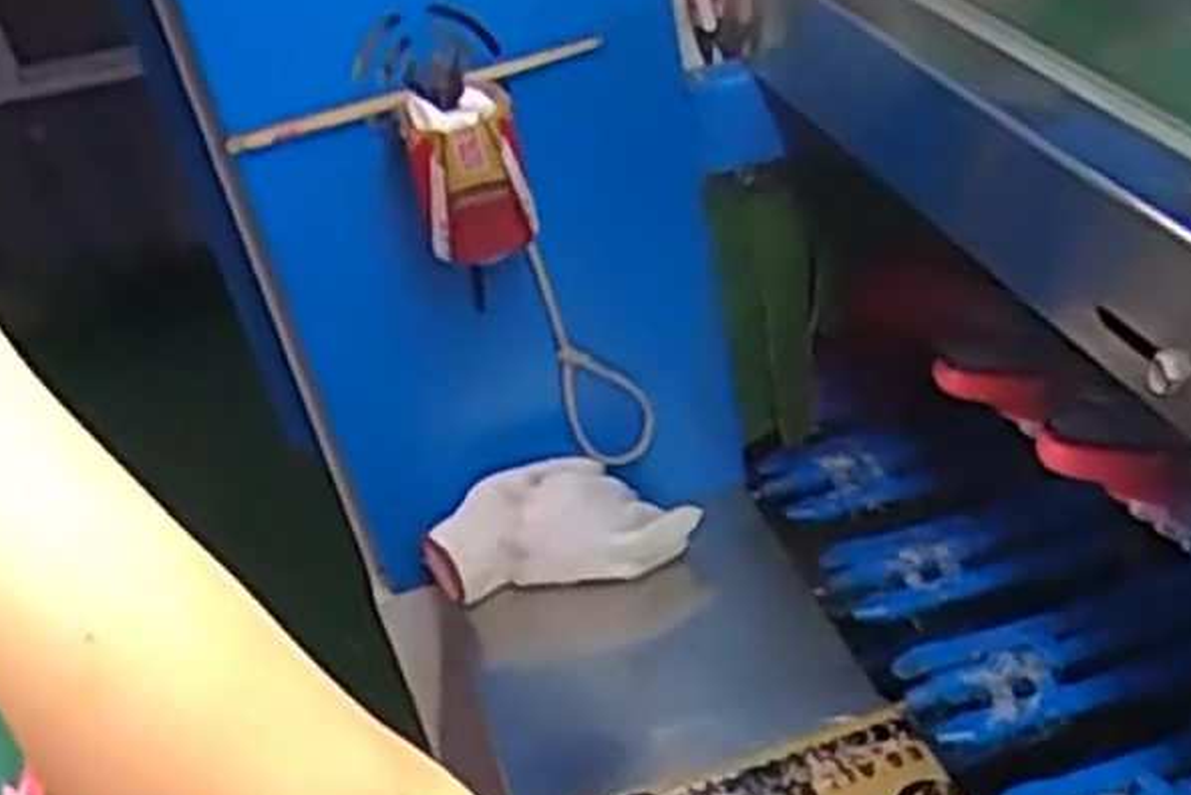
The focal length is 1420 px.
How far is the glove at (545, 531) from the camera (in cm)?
100.0
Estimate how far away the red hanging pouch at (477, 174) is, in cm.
84.3
